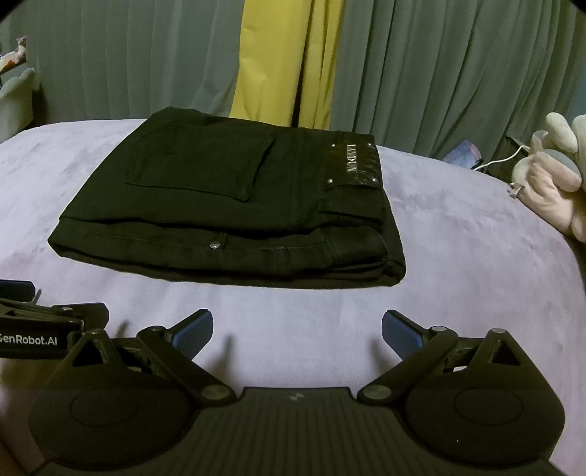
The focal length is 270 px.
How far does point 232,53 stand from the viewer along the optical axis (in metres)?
0.778

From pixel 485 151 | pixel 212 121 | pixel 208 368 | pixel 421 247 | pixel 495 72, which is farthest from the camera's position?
pixel 485 151

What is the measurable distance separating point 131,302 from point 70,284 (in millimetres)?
77

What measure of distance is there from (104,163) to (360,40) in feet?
3.264

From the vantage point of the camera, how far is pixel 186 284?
0.213 meters

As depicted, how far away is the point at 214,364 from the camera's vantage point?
17.2 cm

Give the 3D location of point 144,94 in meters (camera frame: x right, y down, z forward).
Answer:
(-0.662, -0.681, 0.911)

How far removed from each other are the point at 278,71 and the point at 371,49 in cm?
37.5

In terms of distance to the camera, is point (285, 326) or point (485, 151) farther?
point (485, 151)

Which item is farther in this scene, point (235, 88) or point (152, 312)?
point (235, 88)

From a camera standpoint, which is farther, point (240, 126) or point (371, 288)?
point (240, 126)

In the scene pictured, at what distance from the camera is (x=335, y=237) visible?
0.759 feet

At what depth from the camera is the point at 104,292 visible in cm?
19.2

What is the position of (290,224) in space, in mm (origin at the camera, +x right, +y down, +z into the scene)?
(-6, -23, 234)

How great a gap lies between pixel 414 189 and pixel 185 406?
0.383 metres

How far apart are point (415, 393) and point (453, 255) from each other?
10.57 inches

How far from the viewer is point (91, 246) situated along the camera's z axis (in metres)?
0.200

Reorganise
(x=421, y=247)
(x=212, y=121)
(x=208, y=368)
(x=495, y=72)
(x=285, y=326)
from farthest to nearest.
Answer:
(x=495, y=72), (x=212, y=121), (x=421, y=247), (x=285, y=326), (x=208, y=368)

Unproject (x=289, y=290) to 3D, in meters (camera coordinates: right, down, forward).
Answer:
(-0.007, 0.032, 0.223)

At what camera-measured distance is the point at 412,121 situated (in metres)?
1.037

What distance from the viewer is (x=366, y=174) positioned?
0.866 ft

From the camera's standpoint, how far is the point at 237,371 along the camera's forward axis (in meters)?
0.172

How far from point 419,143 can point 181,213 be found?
3.969 feet
